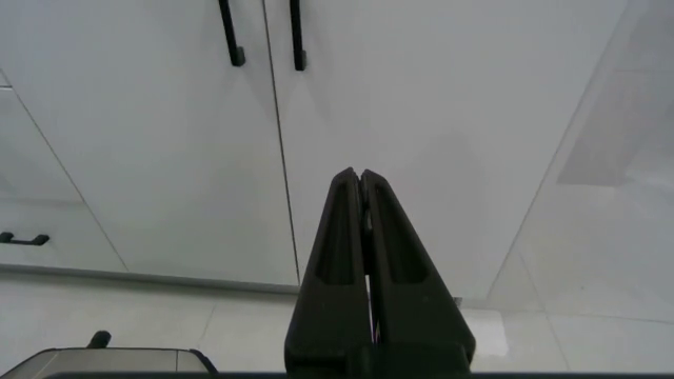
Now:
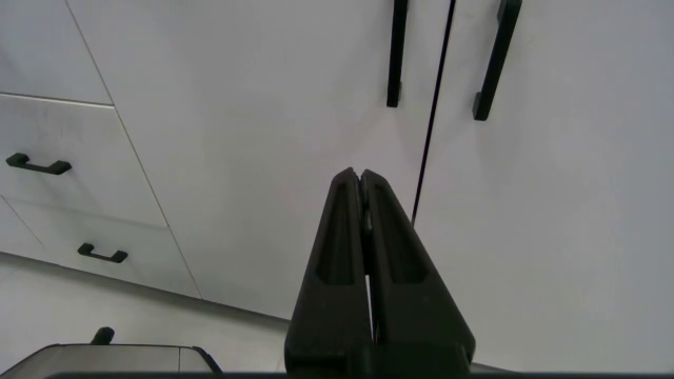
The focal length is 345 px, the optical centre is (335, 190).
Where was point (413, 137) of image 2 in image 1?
[259, 90]
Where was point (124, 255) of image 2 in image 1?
[46, 238]
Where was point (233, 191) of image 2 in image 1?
[132, 156]
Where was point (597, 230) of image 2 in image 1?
[411, 153]
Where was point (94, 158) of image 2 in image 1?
out of view
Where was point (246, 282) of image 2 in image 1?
[163, 247]
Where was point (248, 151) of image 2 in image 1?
[136, 117]
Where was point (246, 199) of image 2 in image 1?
[145, 163]
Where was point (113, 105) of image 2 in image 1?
[10, 87]
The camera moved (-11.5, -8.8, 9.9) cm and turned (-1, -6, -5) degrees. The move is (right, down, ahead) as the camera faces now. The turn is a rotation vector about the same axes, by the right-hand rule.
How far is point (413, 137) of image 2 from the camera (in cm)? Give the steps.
Same point in image 1: (259, 90)
Lens distortion: small
Without the rotation = (259, 90) rotated by (1, 6, 5) degrees = (305, 80)
Parallax in x = 305 − 413 = -108 px
Pixels from centre = 305 − 335 = -30 px
Depth = (focal length × move right − pixels from centre × move ahead) ÷ parallax = (345 × (-11.5) − (-30) × 9.9) ÷ (-108) = (-3967.5 − (-297)) ÷ (-108) = -3670.5 ÷ (-108) = 34.0 cm
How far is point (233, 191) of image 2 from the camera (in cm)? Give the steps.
Same point in image 1: (132, 156)
Lens distortion: small
Without the rotation = (132, 156) rotated by (1, 6, 5) degrees = (181, 137)
Parallax in y = 137 − 191 = -54 px
Pixels from centre = 137 − 190 = -53 px
Depth = (focal length × move down − pixels from centre × move ahead) ÷ parallax = (345 × (-8.8) − (-53) × 9.9) ÷ (-54) = (-3036 − (-524.7)) ÷ (-54) = -2511.3 ÷ (-54) = 46.5 cm
